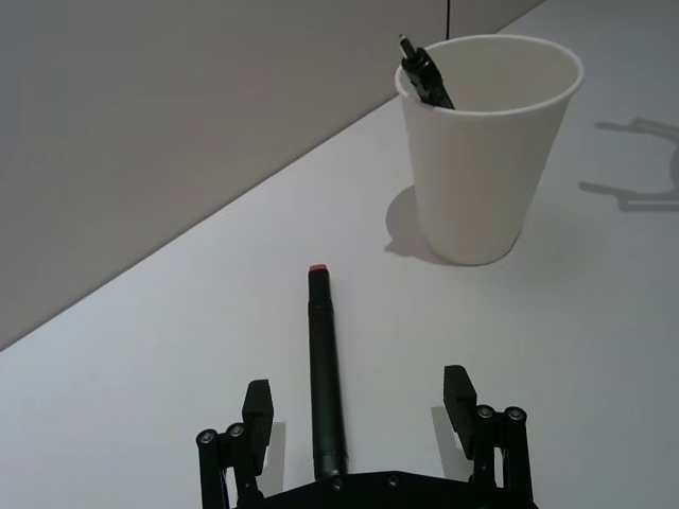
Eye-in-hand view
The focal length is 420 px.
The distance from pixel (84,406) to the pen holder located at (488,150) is 264 mm.
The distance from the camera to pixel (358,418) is 219 mm.
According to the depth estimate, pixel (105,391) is 247 mm from the camera.
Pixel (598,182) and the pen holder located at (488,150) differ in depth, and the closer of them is the pen holder located at (488,150).
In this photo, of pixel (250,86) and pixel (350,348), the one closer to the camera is pixel (350,348).
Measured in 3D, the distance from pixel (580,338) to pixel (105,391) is 276 mm.
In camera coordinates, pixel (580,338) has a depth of 230 mm.
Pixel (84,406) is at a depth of 243 mm.
